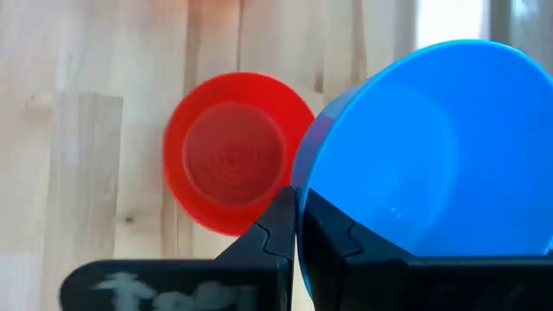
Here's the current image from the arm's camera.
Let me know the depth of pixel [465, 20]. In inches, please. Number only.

14.1

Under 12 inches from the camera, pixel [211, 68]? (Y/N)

Y.

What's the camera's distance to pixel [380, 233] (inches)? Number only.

5.9

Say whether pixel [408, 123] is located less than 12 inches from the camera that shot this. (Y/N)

Y.

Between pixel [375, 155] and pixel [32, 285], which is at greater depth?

pixel [32, 285]

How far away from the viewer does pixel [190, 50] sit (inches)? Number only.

9.2

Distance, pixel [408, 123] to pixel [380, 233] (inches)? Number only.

2.3

